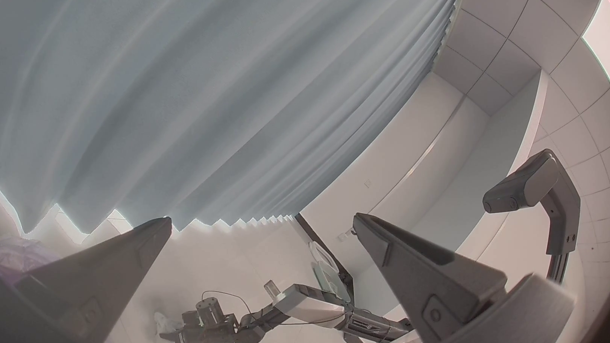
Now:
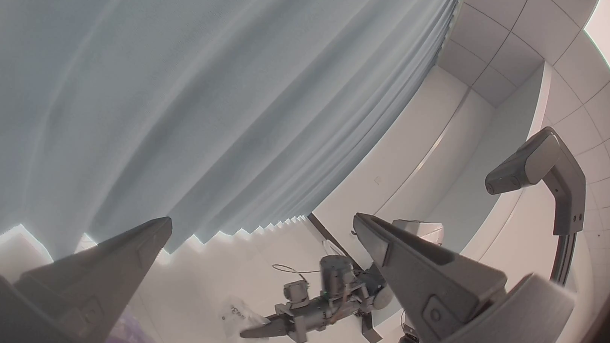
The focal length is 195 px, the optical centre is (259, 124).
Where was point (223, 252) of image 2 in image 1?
[200, 242]
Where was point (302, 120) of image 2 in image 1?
[278, 102]
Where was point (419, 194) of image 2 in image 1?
[410, 199]
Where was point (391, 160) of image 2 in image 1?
[382, 164]
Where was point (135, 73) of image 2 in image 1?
[102, 28]
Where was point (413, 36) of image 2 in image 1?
[403, 33]
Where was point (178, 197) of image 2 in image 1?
[143, 167]
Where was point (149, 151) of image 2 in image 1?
[118, 117]
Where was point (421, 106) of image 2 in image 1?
[414, 111]
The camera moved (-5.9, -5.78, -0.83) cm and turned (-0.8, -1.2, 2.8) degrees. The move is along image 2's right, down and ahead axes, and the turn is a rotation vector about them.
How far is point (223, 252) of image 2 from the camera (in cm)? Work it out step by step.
Same point in image 1: (200, 242)
Lens distortion: too large to triangulate
Depth ~ 85.0 cm
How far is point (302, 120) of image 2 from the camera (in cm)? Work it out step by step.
Same point in image 1: (278, 102)
Lens distortion: small
Corrected for the turn = (278, 102) rotated by (0.8, 1.2, -2.8) degrees = (281, 98)
Shift in y = 98 - 120 = -22 px
Pixels from centre = 98 - 124 = -26 px
Depth = (focal length * move down - pixels from centre * move ahead) / shift = (195 * (-5.78) - (-26) * (-0.83)) / (-22) = (-1127.1 - 21.58) / (-22) = -1148.68 / (-22) = 52.2 cm
